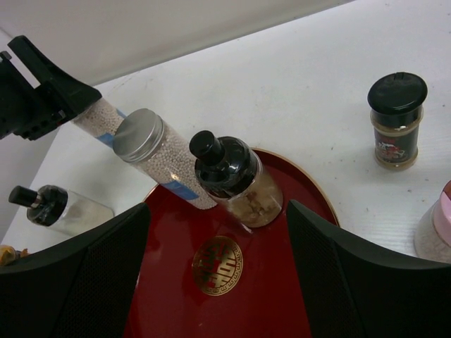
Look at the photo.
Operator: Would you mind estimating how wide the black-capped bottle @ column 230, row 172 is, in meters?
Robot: 0.059 m
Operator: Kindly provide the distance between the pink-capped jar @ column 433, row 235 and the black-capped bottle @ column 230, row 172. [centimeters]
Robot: 16.0 cm
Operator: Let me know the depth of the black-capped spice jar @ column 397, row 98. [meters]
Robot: 0.216 m
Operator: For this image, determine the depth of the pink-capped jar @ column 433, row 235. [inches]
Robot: 7.8 in
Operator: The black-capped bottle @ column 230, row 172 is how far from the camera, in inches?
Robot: 9.8 in
